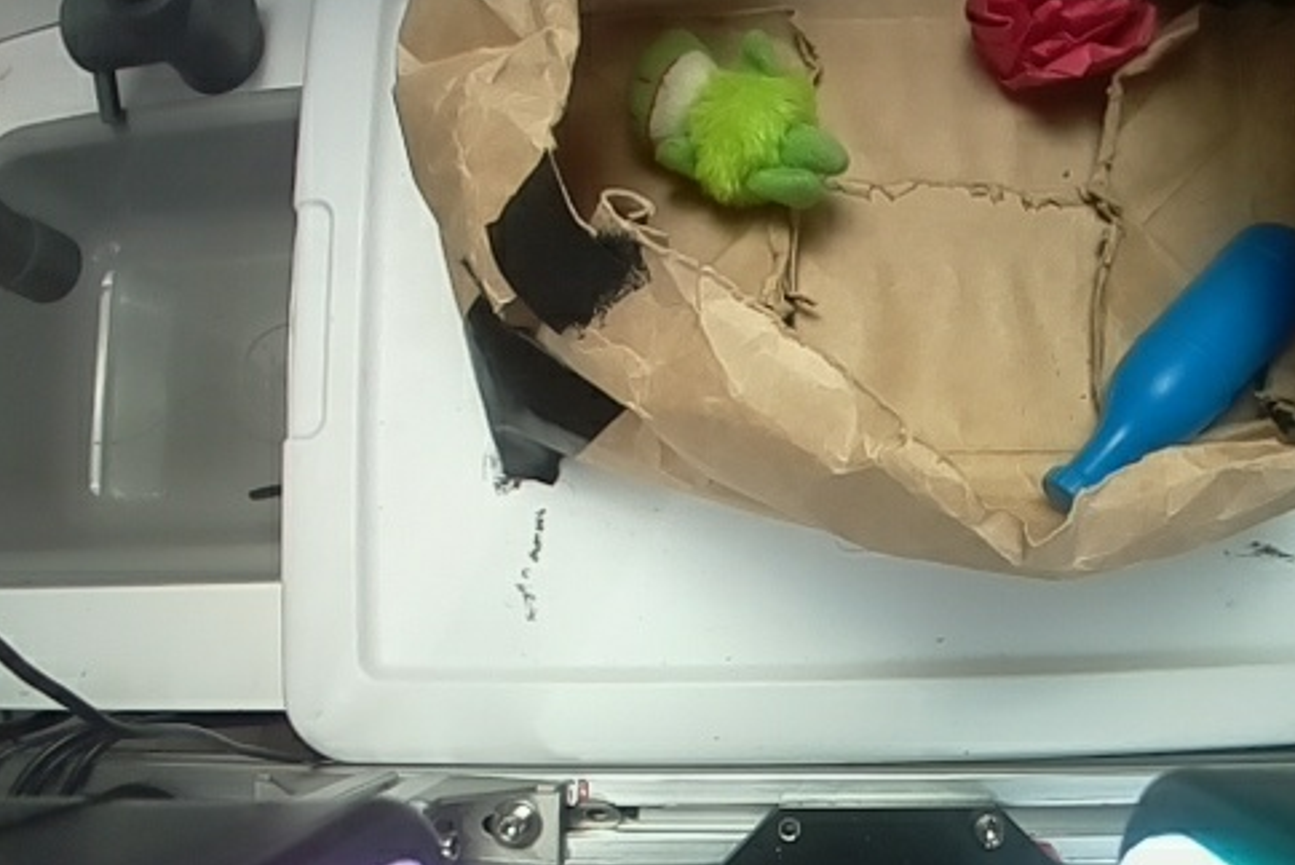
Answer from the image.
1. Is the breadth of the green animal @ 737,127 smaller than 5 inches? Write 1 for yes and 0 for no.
1
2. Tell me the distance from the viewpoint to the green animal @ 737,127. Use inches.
10.2 inches
